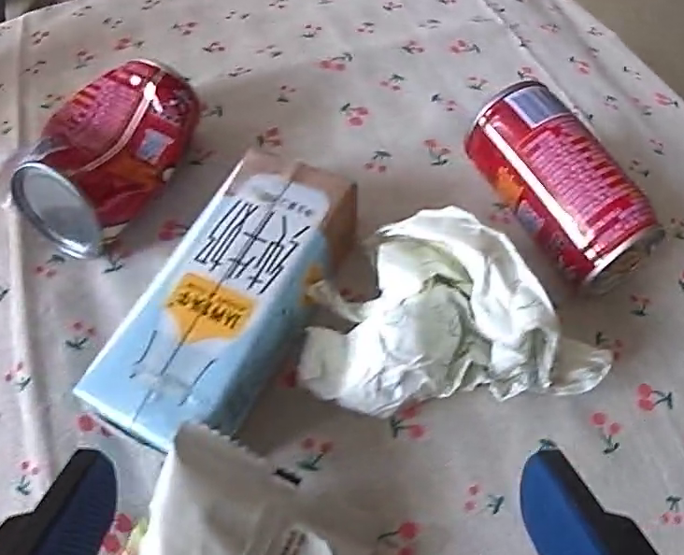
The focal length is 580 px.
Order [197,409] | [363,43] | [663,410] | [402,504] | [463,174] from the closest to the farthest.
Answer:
[197,409] < [402,504] < [663,410] < [463,174] < [363,43]

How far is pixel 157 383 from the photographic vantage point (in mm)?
168

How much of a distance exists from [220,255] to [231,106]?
0.403 ft

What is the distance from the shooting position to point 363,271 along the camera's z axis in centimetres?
23.6

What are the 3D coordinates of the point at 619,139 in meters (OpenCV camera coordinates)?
(0.155, -0.078, 0.288)

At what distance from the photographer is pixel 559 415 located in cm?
20.6

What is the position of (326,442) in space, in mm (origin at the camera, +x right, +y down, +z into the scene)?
(-5, 58, 197)

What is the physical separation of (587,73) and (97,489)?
0.344 meters

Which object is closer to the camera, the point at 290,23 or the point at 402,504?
the point at 402,504

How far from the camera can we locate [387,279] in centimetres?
19.8

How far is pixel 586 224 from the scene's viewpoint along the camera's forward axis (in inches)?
8.03

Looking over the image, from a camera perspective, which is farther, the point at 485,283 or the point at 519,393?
the point at 519,393

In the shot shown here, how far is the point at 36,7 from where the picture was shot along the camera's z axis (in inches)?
34.78

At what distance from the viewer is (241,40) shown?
312 millimetres

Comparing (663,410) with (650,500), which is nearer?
(650,500)

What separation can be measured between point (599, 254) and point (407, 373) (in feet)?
0.285

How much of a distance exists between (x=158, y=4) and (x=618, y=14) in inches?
39.12

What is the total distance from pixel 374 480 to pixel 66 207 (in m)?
0.158

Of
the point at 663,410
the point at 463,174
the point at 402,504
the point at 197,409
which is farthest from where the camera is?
the point at 463,174

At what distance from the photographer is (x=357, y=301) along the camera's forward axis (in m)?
0.228

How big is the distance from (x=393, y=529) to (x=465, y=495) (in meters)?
0.028

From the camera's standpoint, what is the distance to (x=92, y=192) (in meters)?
0.203

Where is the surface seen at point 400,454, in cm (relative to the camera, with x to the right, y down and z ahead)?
(2.1, 6.2, 19.5)
